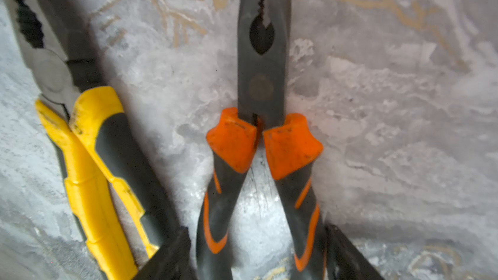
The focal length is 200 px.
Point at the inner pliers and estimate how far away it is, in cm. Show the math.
Location: (78, 105)
Edge pixels: (44, 126), (115, 92)
Size in the image = sqrt((115 - 44)^2 + (126 - 92)^2) = 79 px
Actual size ≈ 3.4 cm
Distance from the camera = focal length * actual size / size in the image = 200 * 3.4 / 79 = 8.6 cm
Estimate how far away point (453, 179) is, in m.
0.08
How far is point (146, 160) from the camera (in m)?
0.10
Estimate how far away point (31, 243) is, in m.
0.15
